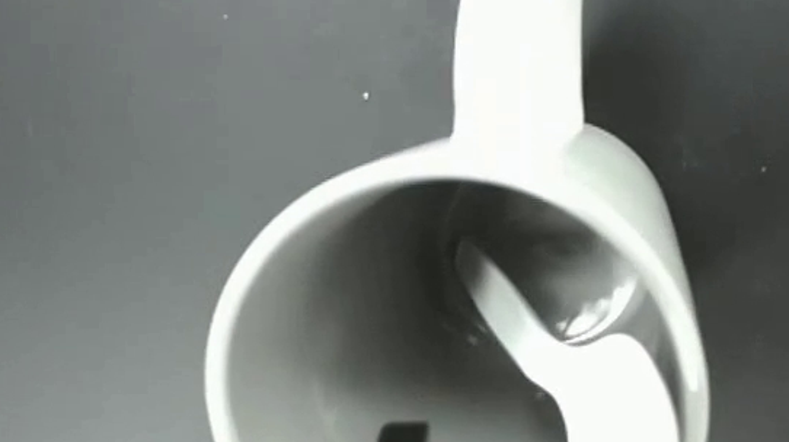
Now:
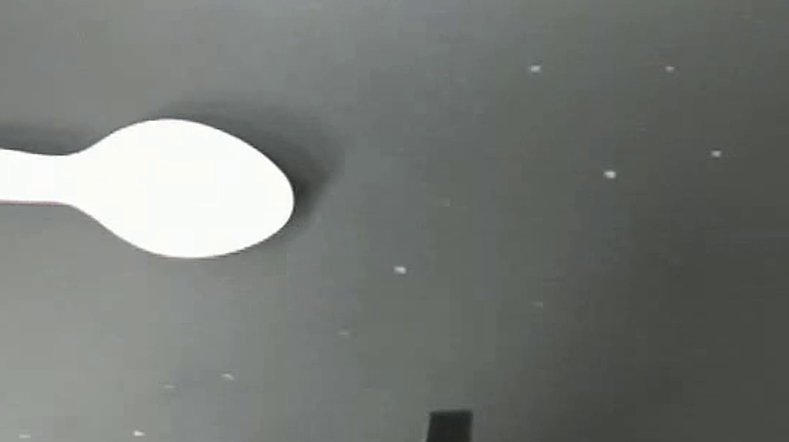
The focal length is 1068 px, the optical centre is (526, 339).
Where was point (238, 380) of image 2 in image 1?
out of view
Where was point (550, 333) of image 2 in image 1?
out of view
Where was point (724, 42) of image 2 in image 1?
out of view
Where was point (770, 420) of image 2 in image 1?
out of view
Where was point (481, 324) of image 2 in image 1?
out of view
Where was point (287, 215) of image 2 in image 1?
out of view
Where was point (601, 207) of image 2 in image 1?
out of view
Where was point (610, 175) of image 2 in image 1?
out of view
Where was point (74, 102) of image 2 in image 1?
out of view
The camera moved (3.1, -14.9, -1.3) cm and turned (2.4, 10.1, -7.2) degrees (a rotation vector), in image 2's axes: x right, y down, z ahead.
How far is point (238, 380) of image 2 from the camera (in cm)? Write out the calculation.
Match in image 1: out of view, so can't triangulate
Depth ≈ 27.7 cm
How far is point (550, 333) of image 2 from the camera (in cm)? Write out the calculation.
Match in image 1: out of view, so can't triangulate
Depth ≈ 27.3 cm
